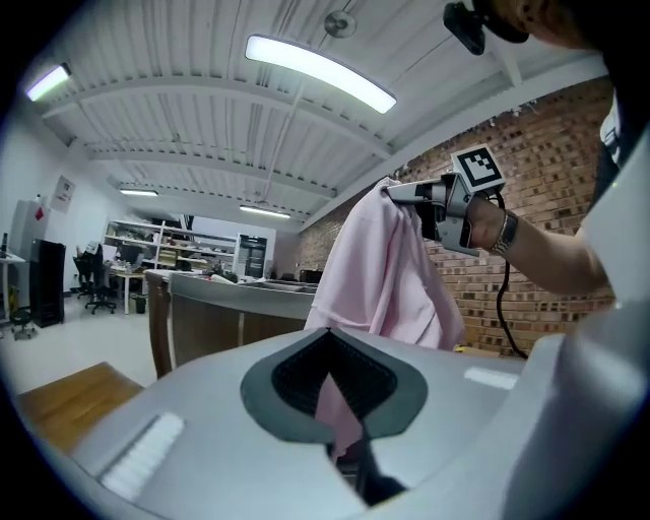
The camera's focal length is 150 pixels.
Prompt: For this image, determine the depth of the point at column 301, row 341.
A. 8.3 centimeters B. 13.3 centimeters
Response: A.

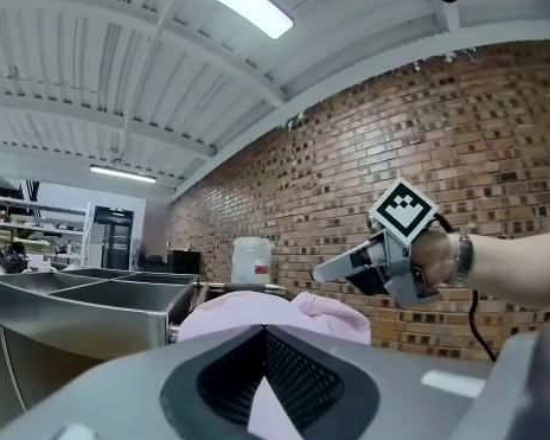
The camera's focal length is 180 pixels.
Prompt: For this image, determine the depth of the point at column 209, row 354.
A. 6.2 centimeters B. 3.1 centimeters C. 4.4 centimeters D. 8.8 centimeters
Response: A.

